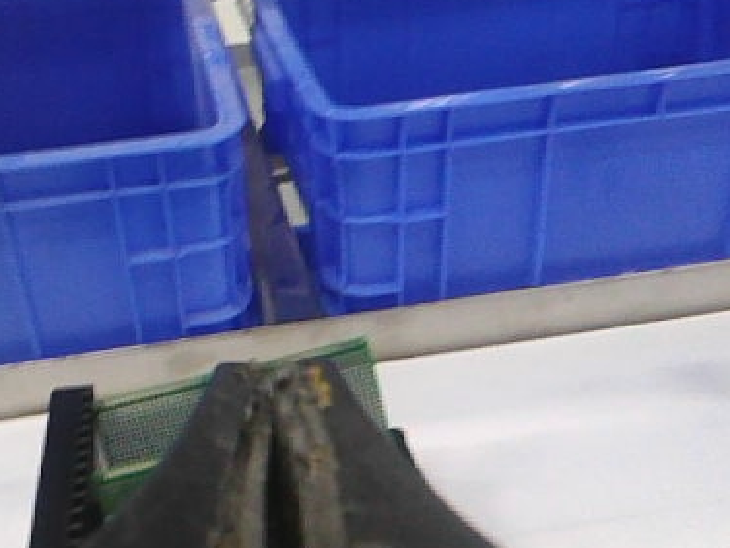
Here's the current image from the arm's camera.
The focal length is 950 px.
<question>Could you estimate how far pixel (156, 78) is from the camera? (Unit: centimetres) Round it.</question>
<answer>81 cm</answer>
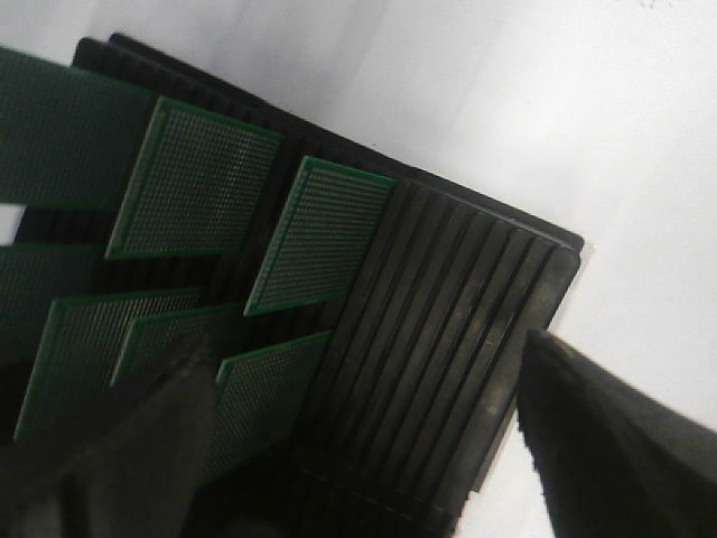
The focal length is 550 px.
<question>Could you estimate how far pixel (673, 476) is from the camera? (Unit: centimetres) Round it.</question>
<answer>7 cm</answer>
